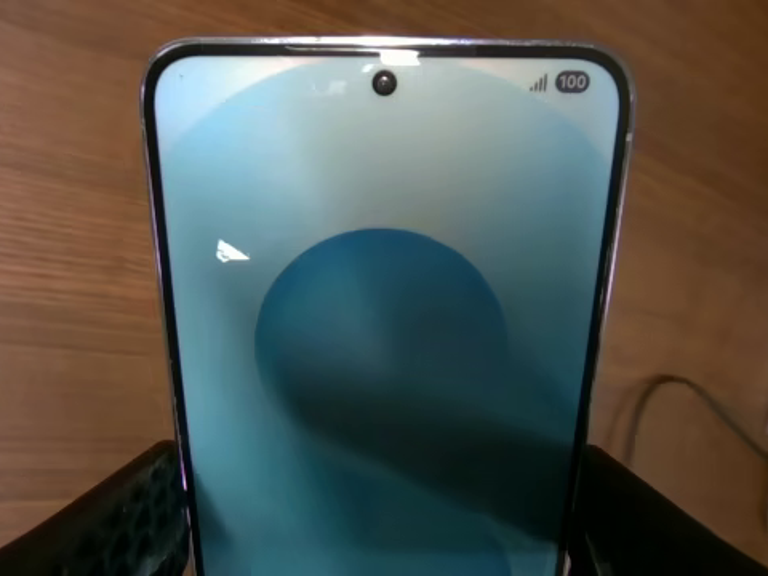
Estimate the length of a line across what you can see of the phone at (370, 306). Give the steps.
Physical size ≈ 7.0 cm
Opposite edges: (164, 306), (604, 306)
Size in pixels = 604 - 164 = 440 px
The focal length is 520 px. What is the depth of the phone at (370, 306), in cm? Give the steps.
Depth = focal length · physical size / size in pixels = 520 · 7.0 / 440 = 8.3 cm
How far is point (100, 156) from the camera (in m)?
0.206
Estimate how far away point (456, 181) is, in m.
0.076
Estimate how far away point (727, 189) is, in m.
0.375
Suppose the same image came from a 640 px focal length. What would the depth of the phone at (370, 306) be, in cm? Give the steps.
Depth = focal length · physical size / size in pixels = 640 · 7.0 / 440 = 10.2 cm
